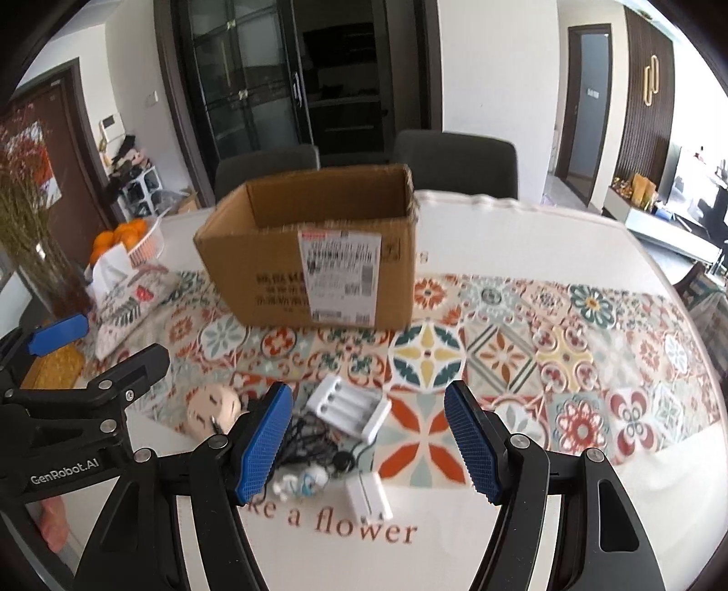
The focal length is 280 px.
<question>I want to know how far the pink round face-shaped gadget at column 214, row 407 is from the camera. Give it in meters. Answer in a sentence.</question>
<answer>The range from the camera to the pink round face-shaped gadget at column 214, row 407 is 0.244 m.</answer>
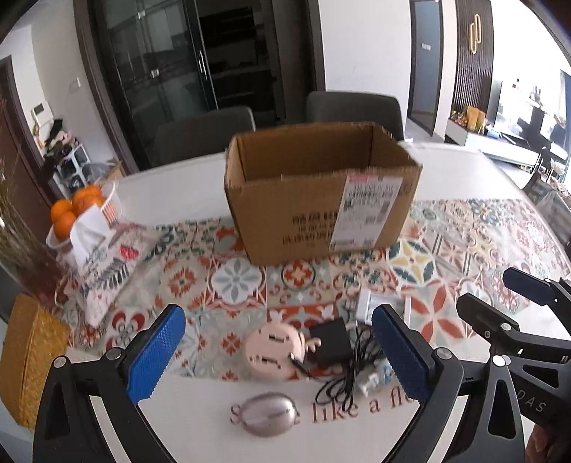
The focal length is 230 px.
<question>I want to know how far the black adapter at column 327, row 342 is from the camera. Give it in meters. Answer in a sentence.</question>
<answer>The range from the camera to the black adapter at column 327, row 342 is 0.228 m.</answer>
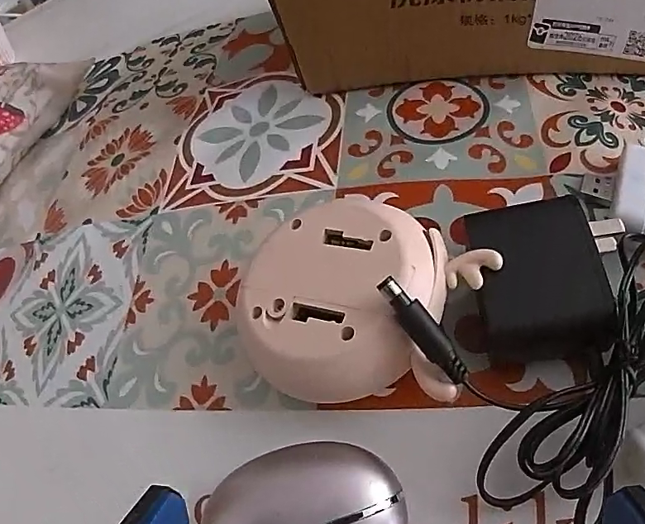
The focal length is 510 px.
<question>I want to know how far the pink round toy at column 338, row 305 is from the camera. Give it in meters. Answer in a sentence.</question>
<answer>The range from the camera to the pink round toy at column 338, row 305 is 0.151 m.</answer>
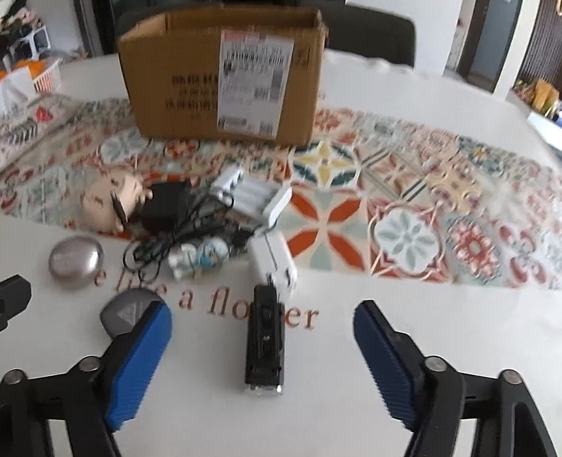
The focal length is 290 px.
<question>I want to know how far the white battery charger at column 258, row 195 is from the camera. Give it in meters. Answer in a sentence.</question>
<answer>The range from the camera to the white battery charger at column 258, row 195 is 0.300 m.</answer>
